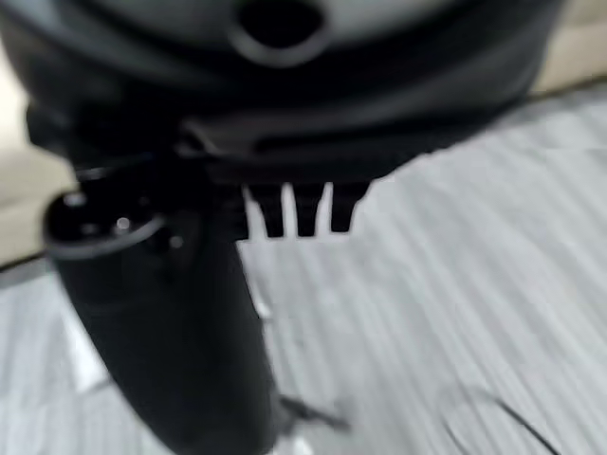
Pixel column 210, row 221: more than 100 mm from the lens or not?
no

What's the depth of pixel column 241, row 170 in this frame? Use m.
0.065 m

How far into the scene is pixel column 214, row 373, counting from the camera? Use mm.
79 mm

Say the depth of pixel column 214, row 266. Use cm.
6.9 cm

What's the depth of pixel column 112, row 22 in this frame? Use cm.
4.1 cm

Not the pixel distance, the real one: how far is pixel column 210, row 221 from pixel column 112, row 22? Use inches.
1.5 in

